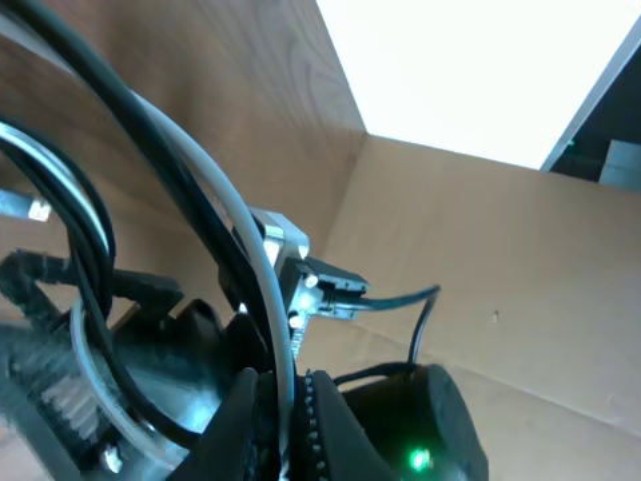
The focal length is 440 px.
[INFO] pixel (452, 115) depth (from camera): 32 in
[INFO] straight-line distance pixel (604, 127) to pixel (249, 198): 26 in
[INFO] estimated depth of pixel (421, 203): 37 in
[INFO] pixel (604, 127) camera range: 31 in
[INFO] camera-to-pixel (407, 413) distance: 7 in
[INFO] pixel (249, 198) z-depth: 22 in
[INFO] pixel (152, 202) distance from viewpoint: 16 in
[INFO] Distance (pixel (421, 203), pixel (605, 251)): 13 in
